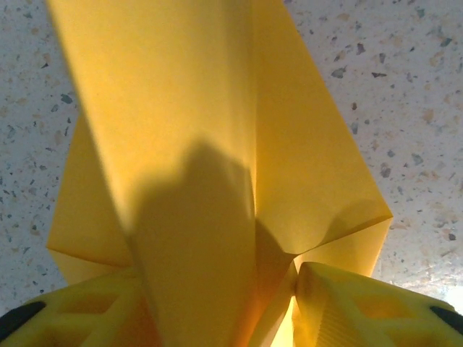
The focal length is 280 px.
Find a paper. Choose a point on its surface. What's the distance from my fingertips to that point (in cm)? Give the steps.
Where the fingertips would meet: pixel (235, 276), depth ≈ 9.3 cm
Paper: pixel (215, 168), depth ≈ 7.3 cm
Ahead = object depth - fingertip depth = 7.3 - 9.3 = -2.0 cm
Right of the fingertips ≈ -0.5 cm
Down from the fingertips ≈ -3.6 cm
Distance = √(ahead² + right² + down²) = √((-2.0)² + (-0.5)² + (-3.6)²) = 4.1 cm
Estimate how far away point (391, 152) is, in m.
0.087
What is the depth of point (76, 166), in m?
0.102
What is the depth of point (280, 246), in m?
0.092
